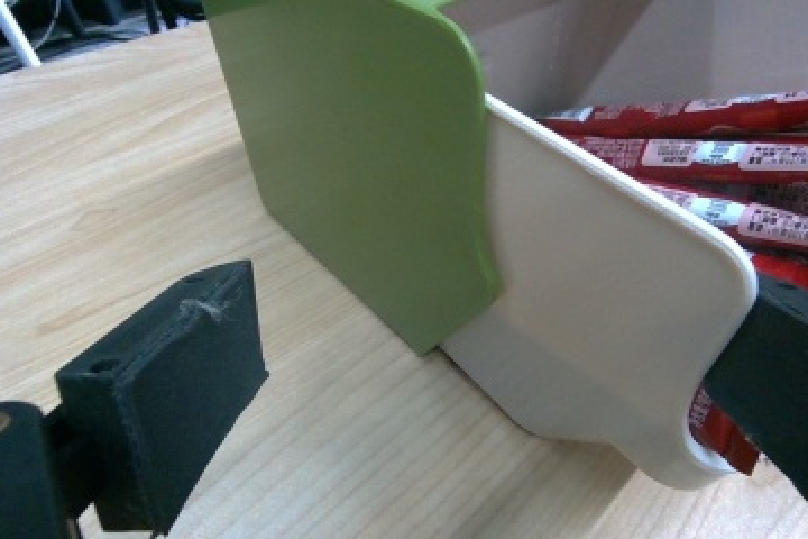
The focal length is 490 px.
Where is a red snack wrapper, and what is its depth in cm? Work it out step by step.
Pixel: (728, 162)
Opposite edges: (736, 180), (737, 142)
Apparent span = sqrt((737 - 736)**2 + (180 - 142)**2) = 38 px
True span ~ 1.3 cm
Distance from the camera = focal length * true span / apparent span = 490 * 1.3 / 38 = 16.8 cm
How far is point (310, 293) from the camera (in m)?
0.21
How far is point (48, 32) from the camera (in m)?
1.54
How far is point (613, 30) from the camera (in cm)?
20.5
